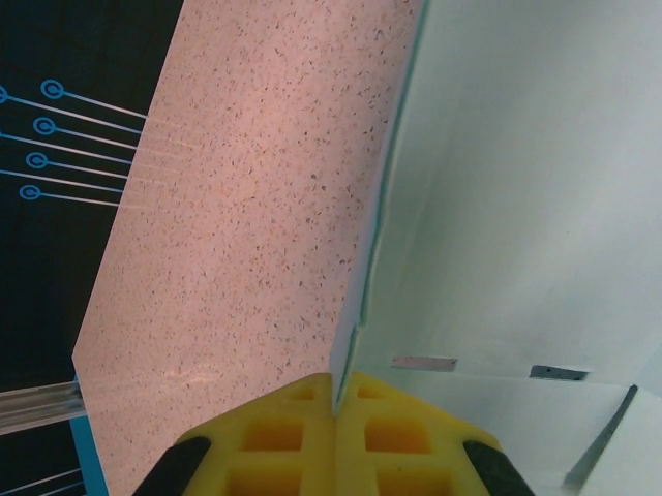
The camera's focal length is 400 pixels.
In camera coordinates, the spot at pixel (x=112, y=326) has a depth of 18.1 inches.
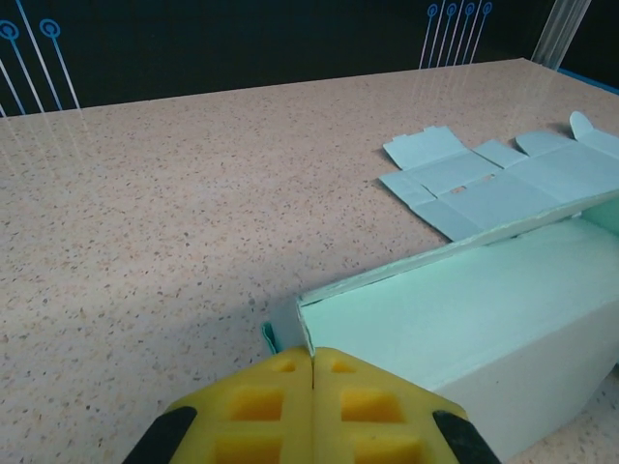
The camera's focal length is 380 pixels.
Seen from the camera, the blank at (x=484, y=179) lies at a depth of 14.5 inches.
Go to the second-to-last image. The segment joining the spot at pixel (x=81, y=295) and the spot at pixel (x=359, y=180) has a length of 17.8 inches.
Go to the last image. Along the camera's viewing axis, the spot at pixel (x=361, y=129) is 17.3 inches out.
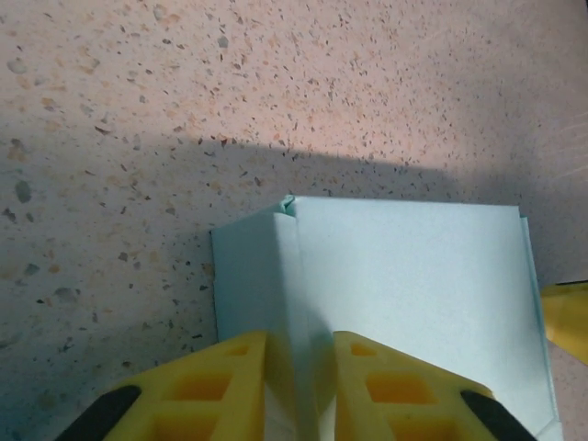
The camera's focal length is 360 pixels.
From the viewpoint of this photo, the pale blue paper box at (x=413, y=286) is 4.6 inches away.
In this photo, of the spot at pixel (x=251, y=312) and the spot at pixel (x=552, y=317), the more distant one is the spot at pixel (x=552, y=317).
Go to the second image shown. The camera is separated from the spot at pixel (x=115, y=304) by 9.4 inches.
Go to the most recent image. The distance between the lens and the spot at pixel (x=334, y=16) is 6.9 inches.
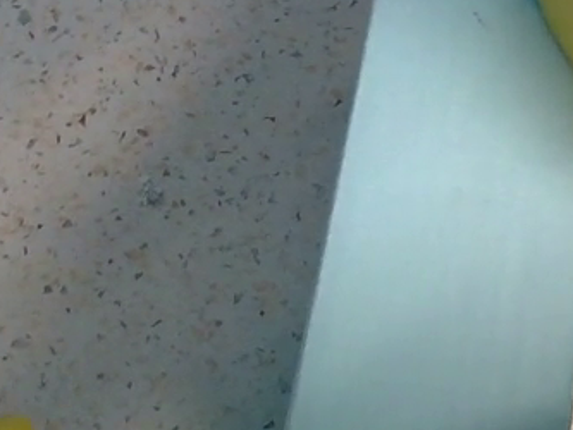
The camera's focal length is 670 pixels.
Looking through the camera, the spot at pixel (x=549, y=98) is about 4.0 inches away.
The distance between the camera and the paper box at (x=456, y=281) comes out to 3.8 inches.
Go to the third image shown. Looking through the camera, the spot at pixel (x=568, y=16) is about 18.1 inches away.
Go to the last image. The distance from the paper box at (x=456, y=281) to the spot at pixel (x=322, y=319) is 0.8 inches.
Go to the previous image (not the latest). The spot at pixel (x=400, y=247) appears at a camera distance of 4.5 inches.
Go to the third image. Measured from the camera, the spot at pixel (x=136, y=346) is 4.0 inches away.
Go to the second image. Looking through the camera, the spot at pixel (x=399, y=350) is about 4.3 inches away.
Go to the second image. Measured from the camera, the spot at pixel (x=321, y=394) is 2.7 inches away.
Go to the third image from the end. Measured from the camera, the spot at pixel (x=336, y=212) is 12.6 inches away.
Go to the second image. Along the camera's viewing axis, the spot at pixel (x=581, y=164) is 15.8 inches out.
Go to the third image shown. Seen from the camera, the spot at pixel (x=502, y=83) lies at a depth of 11.6 inches.
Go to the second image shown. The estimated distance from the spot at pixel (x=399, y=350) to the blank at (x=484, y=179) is 12.2 inches.
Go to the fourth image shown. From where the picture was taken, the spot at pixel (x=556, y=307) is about 3.7 inches away.
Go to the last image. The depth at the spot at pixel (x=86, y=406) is 7.8 inches.
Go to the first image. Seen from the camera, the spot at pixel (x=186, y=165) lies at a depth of 14.2 inches.
